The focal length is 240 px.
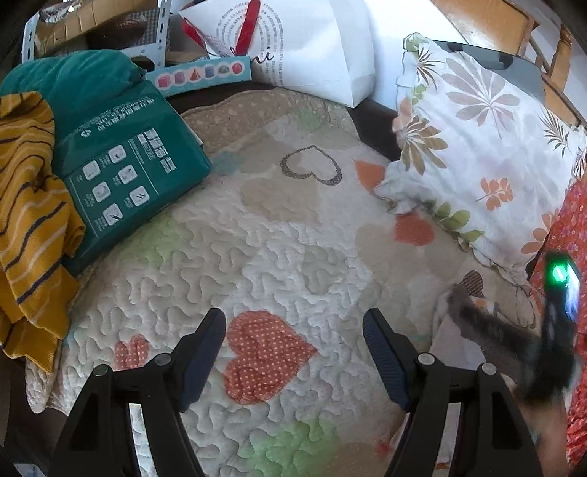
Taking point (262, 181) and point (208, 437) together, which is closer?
point (208, 437)

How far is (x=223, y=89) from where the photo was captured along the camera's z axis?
1.175 feet

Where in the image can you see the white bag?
(298, 44)

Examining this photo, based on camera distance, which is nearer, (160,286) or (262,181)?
(160,286)

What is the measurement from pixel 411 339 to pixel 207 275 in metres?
0.245

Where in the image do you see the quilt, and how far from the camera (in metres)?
(259,242), 0.266 metres

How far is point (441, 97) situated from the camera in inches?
12.52

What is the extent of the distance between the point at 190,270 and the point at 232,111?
0.289 m

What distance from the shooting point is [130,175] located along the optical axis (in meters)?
0.218

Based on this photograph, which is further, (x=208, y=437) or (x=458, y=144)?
(x=458, y=144)

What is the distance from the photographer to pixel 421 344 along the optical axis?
234 mm

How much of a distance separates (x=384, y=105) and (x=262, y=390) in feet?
2.155

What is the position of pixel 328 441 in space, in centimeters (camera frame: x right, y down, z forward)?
(3.1, 17.8, 14.7)

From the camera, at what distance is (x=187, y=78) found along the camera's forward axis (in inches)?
12.03

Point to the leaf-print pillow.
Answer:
(484,146)

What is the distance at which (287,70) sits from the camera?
39.2 cm

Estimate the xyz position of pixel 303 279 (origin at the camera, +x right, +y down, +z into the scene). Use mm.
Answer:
(11, 45, 253)

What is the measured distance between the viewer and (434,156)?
348 millimetres

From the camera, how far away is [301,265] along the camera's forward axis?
26.2cm

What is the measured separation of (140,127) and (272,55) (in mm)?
299
